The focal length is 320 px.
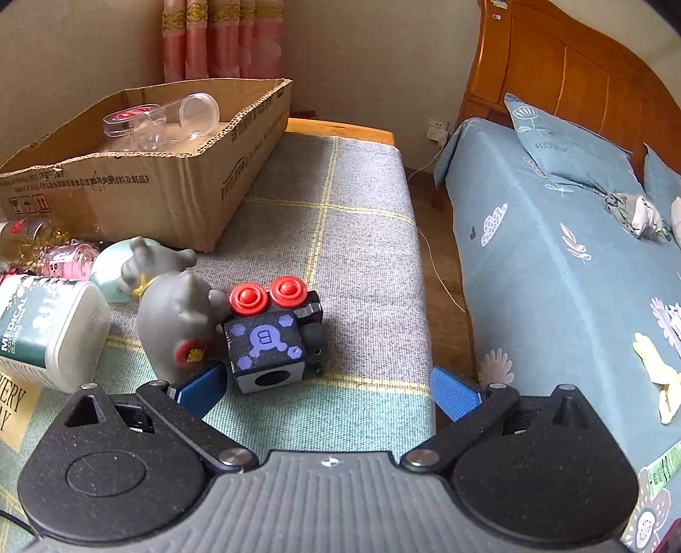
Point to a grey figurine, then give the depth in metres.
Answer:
(175, 328), 0.125 metres

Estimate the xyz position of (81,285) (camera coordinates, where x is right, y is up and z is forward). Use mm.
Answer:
(-136, 3, 134)

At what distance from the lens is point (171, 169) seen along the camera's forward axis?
15.6 cm

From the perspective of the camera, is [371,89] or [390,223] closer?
[390,223]

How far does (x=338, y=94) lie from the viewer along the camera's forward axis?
114.8cm

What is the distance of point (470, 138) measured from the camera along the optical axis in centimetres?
91.1

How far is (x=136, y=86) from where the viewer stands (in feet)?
1.681

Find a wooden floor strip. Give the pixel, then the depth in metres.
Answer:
(447,337), 0.827 metres

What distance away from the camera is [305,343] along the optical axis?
0.147 metres

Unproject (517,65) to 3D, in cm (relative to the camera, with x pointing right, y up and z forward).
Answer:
(67.9, 82.6, 78.2)

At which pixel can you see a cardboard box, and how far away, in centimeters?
(179,192), 16.8 centimeters

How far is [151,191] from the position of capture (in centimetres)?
16.7

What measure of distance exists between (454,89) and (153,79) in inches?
43.98

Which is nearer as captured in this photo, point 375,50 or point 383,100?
point 375,50

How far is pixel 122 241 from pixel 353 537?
0.224 m

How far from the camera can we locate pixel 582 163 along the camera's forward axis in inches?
28.47

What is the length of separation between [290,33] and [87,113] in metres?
1.078

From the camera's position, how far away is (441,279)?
980 millimetres

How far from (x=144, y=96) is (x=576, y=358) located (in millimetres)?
722

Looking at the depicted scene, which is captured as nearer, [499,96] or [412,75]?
[499,96]

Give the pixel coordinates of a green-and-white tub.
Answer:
(47,323)
